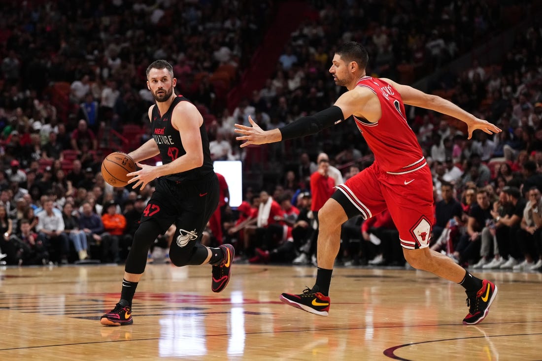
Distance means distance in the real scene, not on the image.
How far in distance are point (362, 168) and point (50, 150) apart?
26.9 ft

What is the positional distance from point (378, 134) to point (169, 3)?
42972 mm

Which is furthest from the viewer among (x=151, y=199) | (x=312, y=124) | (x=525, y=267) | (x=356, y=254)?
(x=356, y=254)

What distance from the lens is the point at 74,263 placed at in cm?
3194

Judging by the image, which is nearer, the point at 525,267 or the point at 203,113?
the point at 525,267

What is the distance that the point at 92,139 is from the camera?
3934 cm

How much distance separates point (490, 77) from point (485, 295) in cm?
2647

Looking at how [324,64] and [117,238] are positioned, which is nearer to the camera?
[117,238]

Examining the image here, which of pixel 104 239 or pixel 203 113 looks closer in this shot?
pixel 104 239

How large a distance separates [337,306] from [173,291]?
4.11m

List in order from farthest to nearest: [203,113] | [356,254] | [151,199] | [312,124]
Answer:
[203,113], [356,254], [151,199], [312,124]

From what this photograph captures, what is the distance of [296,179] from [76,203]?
6498 millimetres

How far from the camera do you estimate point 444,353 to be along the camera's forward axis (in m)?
8.73

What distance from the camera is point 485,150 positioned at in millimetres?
32469

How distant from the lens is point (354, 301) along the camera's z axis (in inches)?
602

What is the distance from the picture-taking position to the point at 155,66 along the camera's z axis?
39.0ft

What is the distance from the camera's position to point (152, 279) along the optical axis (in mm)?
22203

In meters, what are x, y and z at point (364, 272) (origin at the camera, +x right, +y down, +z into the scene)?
(1.53, 1.51, 25.22)

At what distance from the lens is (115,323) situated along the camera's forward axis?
11141mm

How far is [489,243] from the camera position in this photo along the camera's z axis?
2591 cm

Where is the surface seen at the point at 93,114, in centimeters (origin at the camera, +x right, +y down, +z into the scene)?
(-477, -178, 4153)

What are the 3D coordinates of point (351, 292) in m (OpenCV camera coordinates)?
(0.91, 1.27, 17.55)

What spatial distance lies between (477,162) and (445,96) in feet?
29.1
